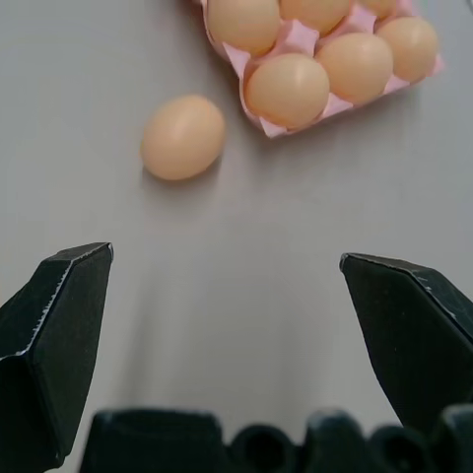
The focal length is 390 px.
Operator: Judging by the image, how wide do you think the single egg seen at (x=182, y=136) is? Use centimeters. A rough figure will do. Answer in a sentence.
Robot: Width-wise, the single egg seen at (x=182, y=136) comes in at 5 centimeters.
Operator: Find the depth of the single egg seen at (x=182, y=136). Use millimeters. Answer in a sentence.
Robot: The distance from the camera to the single egg seen at (x=182, y=136) is 191 millimeters.
